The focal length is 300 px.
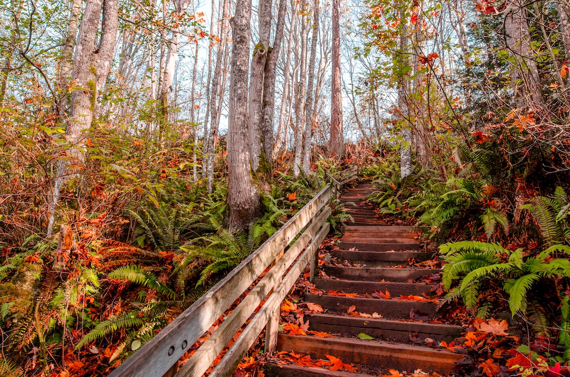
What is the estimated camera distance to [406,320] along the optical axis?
3.68m

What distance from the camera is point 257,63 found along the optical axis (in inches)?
279

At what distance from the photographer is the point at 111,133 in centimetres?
521

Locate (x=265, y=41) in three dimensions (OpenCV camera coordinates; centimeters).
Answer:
(-48, -367, 751)

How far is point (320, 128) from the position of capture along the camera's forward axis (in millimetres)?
14805

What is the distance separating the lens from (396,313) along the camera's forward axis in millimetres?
3877

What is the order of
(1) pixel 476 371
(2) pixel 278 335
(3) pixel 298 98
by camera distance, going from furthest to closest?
(3) pixel 298 98 → (2) pixel 278 335 → (1) pixel 476 371

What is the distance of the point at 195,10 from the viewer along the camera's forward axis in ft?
54.5

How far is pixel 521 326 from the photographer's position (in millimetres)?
3033

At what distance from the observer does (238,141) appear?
597 centimetres

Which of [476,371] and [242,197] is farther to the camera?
[242,197]

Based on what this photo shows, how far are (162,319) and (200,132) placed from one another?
20741mm

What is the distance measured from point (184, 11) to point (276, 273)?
10.4 m

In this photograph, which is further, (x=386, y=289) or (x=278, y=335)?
(x=386, y=289)

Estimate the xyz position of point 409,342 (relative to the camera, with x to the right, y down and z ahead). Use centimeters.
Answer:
(138, 171, 334)

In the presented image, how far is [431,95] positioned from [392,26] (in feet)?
8.53

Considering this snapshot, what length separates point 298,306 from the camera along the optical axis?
4.19 m

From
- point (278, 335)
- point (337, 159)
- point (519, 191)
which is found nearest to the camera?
point (278, 335)

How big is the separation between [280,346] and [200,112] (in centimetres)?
2232

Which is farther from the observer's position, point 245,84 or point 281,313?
point 245,84

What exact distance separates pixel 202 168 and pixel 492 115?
29.8 ft

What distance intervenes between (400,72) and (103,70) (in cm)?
581

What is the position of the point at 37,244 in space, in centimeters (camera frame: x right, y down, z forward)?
(-363, 82, 441)
